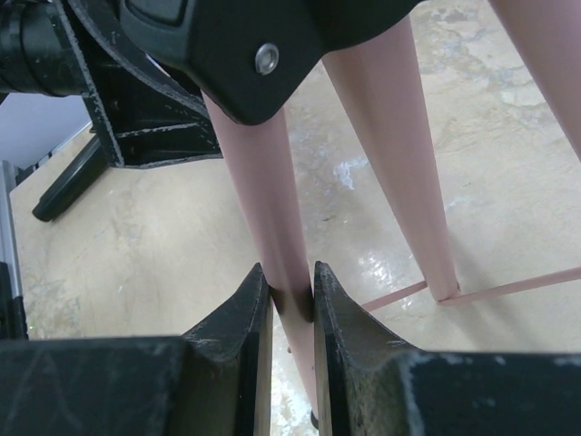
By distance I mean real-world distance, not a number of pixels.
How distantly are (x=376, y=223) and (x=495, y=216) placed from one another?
96mm

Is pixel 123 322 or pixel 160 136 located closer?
pixel 160 136

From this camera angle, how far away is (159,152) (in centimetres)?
24.6

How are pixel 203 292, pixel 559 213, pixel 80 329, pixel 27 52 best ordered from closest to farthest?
pixel 27 52 → pixel 559 213 → pixel 203 292 → pixel 80 329

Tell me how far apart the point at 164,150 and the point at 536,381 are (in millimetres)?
242

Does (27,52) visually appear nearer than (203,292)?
Yes

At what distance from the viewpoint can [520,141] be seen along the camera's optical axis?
1.072 feet

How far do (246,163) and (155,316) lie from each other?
36.1 centimetres

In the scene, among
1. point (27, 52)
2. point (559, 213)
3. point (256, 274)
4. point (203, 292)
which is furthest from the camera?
point (203, 292)

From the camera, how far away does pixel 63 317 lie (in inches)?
18.39

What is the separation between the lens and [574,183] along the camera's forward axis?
29.8 cm

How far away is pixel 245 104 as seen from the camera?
86mm

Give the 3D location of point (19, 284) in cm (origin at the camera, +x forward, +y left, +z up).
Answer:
(52.3, 36.0, -8.9)

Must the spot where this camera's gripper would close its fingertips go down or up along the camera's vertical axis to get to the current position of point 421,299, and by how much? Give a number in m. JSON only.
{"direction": "down", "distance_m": 0.037}

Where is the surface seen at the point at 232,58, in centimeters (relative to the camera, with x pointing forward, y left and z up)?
(7.9, 1.1, 3.2)

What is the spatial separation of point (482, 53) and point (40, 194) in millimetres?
599

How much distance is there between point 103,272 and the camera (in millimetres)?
467

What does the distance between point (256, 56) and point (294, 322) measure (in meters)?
0.082

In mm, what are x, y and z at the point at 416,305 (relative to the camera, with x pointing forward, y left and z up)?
(312, -101, -70)

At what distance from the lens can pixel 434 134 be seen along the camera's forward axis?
0.361m

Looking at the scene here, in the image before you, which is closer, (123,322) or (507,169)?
(507,169)

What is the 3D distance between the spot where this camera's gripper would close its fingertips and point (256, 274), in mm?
29

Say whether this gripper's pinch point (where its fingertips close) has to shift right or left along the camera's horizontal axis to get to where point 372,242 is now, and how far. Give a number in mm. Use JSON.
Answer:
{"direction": "right", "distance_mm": 72}

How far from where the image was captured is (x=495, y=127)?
341 mm

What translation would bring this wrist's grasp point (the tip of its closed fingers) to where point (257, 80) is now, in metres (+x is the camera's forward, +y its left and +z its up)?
(-0.063, 0.008, 0.057)

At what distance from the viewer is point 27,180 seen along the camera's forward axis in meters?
0.607

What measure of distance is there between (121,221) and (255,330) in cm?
45.1
